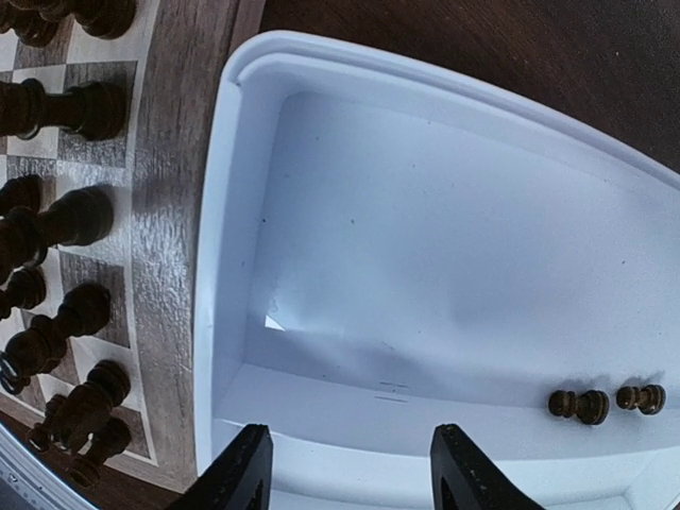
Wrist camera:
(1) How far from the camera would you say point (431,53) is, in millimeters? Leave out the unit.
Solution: 99
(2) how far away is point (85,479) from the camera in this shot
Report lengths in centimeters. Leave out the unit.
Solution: 9.1
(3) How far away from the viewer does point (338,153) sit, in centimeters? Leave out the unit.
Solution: 10.5
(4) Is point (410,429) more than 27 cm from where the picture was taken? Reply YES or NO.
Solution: NO
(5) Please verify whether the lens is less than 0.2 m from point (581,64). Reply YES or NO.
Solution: YES
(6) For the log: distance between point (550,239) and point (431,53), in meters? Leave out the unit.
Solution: 0.073
